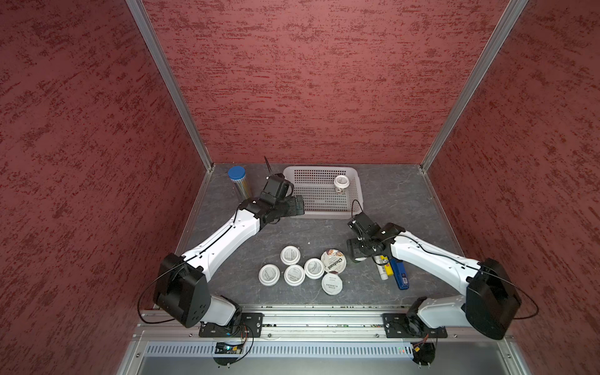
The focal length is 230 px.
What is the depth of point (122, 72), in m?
0.685
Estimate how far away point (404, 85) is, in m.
0.924
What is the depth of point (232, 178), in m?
0.923
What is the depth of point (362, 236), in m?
0.679
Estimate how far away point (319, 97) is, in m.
0.964
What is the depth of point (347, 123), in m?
1.067
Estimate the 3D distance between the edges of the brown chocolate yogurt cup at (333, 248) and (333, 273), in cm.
8.9
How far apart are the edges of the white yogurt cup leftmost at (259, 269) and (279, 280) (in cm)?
8.1
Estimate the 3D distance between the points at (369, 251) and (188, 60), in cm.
94.1
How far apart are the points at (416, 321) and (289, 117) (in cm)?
90.0
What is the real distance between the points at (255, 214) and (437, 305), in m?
0.528
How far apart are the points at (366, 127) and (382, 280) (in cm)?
67.9
